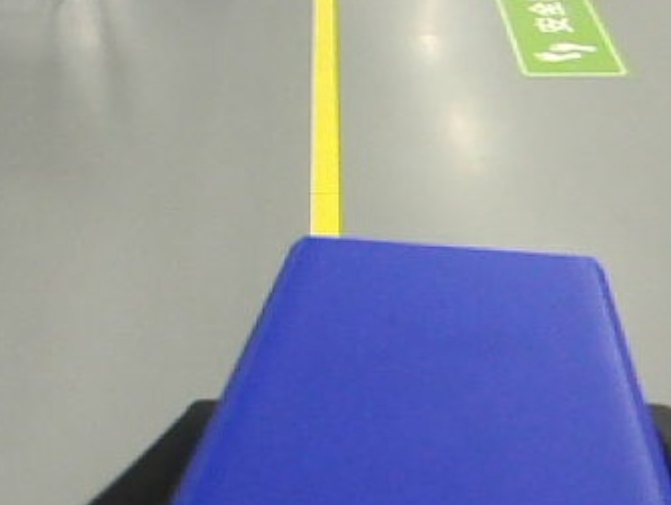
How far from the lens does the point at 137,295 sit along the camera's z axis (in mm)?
1721

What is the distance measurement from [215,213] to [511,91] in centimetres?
83.0

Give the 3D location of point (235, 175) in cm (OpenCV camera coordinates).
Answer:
(-20.1, -15.7, 203.4)

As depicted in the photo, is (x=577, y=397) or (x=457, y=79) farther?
(x=457, y=79)

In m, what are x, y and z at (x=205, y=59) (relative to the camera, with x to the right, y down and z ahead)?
(-0.317, -0.476, 2.471)

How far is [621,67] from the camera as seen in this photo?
2.446 metres

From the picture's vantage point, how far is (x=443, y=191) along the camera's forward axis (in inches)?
78.04

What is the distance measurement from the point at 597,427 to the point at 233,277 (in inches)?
65.75

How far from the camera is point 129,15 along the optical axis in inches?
106.15

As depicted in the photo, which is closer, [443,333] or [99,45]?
[443,333]

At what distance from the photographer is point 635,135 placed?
7.104ft

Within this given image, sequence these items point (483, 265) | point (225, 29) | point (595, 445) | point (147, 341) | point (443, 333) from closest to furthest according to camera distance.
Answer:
point (595, 445) < point (443, 333) < point (483, 265) < point (147, 341) < point (225, 29)

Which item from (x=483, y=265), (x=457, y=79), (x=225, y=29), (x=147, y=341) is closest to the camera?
(x=483, y=265)

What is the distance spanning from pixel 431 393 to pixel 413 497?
2.0cm

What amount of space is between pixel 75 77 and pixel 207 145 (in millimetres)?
457

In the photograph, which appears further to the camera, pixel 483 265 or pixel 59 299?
pixel 59 299

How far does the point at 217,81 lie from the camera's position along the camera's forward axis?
238.1 cm

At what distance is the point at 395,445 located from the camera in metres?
0.099

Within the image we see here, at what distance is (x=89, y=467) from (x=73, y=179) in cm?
77.5

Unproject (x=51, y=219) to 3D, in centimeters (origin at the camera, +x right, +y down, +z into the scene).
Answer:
(-52.5, -6.3, 191.5)

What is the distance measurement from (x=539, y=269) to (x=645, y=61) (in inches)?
98.59

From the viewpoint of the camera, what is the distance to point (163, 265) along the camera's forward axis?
70.63 inches

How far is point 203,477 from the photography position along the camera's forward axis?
9.3 cm
